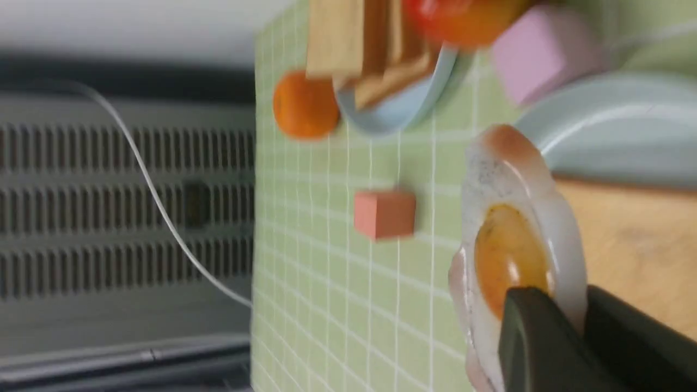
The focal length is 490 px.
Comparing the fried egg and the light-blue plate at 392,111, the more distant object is the light-blue plate.
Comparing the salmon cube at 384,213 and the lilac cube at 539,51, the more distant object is the salmon cube.
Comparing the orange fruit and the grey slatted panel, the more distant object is the grey slatted panel.
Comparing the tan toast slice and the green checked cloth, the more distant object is the green checked cloth.
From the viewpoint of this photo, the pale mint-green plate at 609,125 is 23 cm away.
